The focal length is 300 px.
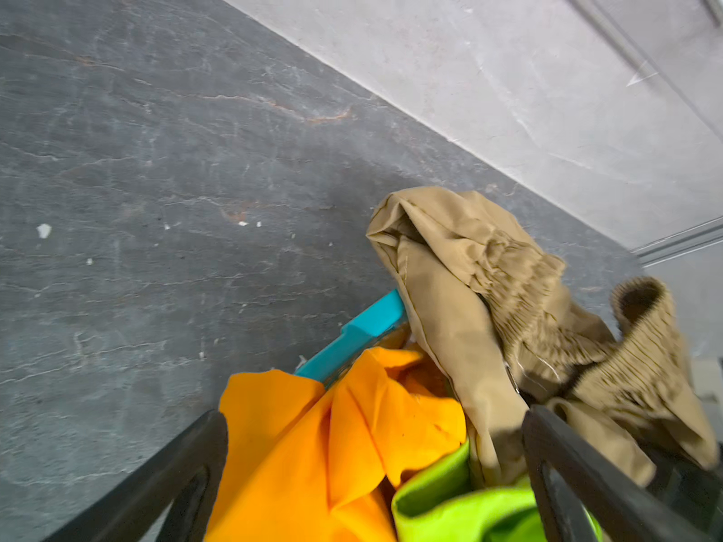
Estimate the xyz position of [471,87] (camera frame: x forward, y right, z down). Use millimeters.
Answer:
(441, 166, -259)

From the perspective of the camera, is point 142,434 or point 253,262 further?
point 253,262

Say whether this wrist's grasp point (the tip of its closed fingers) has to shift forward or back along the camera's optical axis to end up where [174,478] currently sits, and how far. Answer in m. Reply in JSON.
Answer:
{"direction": "back", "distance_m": 0.020}

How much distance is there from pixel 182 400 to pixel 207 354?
0.104 ft

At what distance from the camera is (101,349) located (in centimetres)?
21.5

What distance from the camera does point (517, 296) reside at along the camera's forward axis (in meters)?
0.188

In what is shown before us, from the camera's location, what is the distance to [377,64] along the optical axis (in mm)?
433

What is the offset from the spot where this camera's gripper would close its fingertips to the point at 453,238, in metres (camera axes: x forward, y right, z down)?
(0.101, 0.057, -0.068)

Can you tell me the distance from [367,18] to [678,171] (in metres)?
0.594

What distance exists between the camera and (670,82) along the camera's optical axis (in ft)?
1.296

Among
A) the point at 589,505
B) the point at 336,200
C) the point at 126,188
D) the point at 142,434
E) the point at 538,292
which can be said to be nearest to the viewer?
the point at 589,505

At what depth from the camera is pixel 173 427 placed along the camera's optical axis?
0.217 m

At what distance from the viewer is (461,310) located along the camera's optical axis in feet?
0.603

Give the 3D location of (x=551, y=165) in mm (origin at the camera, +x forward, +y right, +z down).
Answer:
(536, 350, -182)

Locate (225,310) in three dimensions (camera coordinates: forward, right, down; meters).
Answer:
(0.256, -0.110, 0.030)

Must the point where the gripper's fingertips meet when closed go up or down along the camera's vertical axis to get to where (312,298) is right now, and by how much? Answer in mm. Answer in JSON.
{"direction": "up", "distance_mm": 24}

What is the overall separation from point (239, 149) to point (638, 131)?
1.958ft

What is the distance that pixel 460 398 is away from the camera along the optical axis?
0.164 meters

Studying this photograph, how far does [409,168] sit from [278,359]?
0.294 metres

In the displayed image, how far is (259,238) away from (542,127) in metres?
0.475

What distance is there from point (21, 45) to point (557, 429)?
431mm

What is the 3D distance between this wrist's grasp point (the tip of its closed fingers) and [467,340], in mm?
101

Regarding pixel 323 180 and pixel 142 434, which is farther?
pixel 323 180

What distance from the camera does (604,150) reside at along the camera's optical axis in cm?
49.5

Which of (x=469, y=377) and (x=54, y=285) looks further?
(x=54, y=285)

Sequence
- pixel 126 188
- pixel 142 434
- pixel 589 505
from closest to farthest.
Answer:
1. pixel 589 505
2. pixel 142 434
3. pixel 126 188

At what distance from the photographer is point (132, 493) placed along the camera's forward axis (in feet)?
0.217
